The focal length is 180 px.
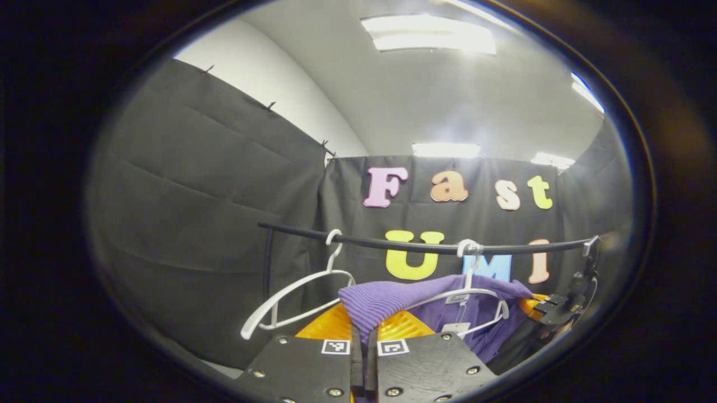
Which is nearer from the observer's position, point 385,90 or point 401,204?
point 401,204

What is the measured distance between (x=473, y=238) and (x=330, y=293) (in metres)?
0.90

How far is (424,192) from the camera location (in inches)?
41.57

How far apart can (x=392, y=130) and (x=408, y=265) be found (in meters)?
2.54

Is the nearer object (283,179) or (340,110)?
(283,179)

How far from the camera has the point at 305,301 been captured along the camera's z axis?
3.231ft

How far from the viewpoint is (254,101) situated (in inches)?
33.85

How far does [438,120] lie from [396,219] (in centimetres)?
213.0

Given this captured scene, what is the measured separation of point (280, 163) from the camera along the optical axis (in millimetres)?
1048

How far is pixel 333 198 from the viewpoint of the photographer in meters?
1.21

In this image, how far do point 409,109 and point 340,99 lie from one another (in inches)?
39.84

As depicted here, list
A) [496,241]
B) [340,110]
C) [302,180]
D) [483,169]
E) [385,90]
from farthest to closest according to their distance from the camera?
[340,110], [385,90], [302,180], [483,169], [496,241]

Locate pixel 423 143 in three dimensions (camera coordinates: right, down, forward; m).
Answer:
(1.159, -1.203, 2.841)

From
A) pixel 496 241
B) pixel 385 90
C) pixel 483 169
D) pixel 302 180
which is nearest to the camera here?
pixel 496 241

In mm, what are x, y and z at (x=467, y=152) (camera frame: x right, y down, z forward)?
(1830, -972, 2478)

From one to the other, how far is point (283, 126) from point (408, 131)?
2.19 meters

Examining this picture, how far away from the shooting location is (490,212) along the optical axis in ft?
2.70

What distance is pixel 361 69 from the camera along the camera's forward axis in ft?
5.22

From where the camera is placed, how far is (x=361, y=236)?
1.07 m

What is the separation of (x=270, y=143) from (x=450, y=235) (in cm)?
125.4

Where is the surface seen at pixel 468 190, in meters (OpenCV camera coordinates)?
(0.671, -0.091, 0.942)

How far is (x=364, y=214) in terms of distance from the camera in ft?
3.69

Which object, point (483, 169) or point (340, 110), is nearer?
point (483, 169)
